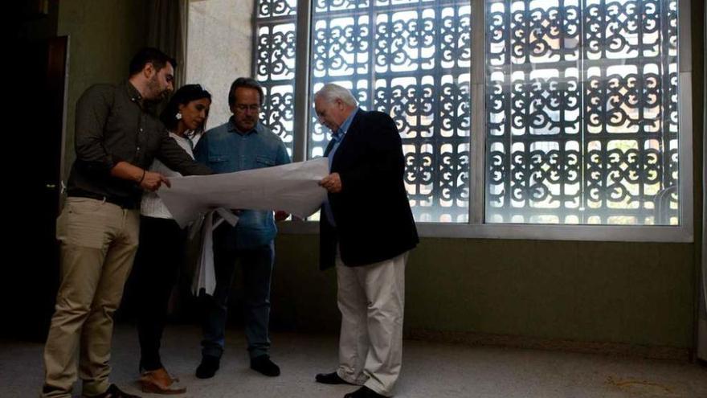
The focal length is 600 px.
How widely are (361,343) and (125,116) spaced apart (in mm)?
1333

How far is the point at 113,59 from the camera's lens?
13.7 feet

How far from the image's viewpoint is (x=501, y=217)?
3.67m

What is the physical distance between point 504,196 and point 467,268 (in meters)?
0.49

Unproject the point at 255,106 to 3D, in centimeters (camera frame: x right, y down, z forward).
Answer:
(-45, -43, 277)

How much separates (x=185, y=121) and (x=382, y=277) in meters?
1.04

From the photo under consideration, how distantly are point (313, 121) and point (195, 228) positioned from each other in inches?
68.4

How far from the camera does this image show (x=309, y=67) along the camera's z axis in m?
4.14

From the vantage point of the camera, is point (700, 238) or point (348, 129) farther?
point (700, 238)

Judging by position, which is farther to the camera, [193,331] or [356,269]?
[193,331]

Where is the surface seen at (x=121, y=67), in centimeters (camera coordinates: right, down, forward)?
(-165, -94, 427)

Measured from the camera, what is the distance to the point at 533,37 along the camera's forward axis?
12.0 feet

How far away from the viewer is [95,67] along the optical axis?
4.02 m

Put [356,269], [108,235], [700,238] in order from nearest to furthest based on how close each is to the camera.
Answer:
[108,235]
[356,269]
[700,238]

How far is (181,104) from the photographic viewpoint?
2.48m

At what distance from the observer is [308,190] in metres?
2.39

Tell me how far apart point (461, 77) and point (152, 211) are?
7.34ft

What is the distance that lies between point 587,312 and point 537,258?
0.41 meters

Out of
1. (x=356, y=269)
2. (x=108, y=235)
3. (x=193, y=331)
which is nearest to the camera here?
(x=108, y=235)

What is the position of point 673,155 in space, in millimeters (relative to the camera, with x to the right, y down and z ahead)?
(1804, -244, 3377)

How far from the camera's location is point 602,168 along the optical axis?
3475 millimetres

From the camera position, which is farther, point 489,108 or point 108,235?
point 489,108

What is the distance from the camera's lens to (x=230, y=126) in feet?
9.15
